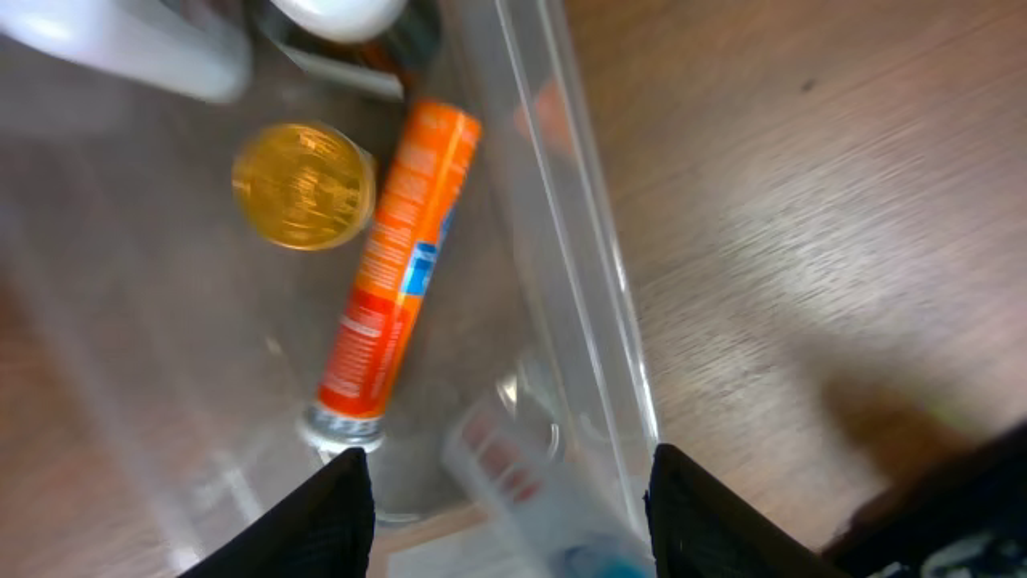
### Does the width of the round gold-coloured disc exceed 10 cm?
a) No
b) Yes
a

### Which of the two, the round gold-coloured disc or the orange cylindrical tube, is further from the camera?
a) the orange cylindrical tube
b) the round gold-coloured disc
a

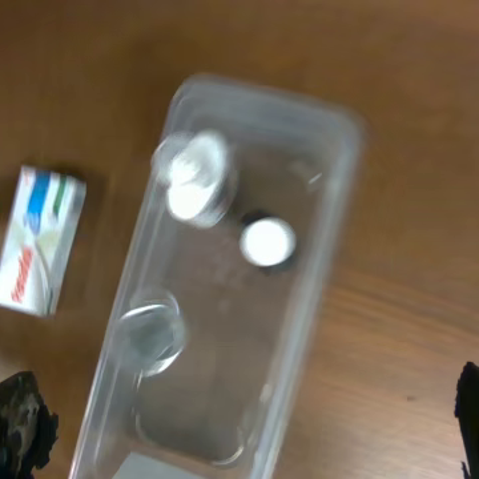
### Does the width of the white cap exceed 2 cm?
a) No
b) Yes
b

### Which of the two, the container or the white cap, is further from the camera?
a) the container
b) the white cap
a

